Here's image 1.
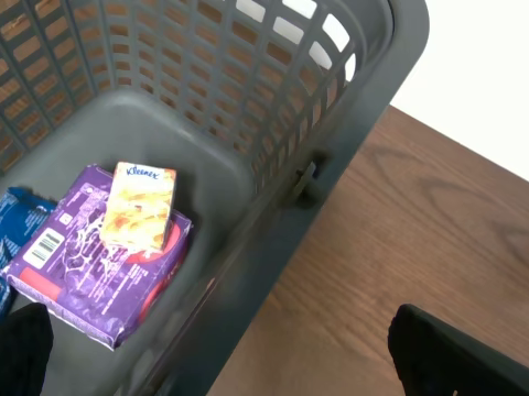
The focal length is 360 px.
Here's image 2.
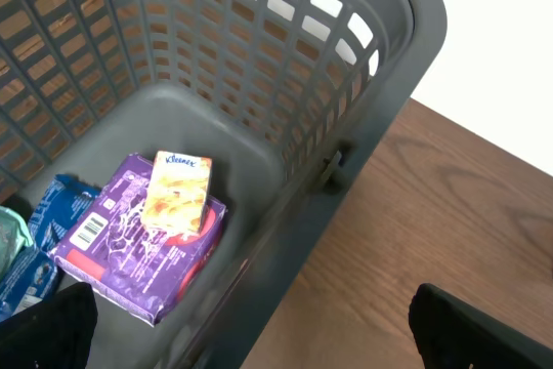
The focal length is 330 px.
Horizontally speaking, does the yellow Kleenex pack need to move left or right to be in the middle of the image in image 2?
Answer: right
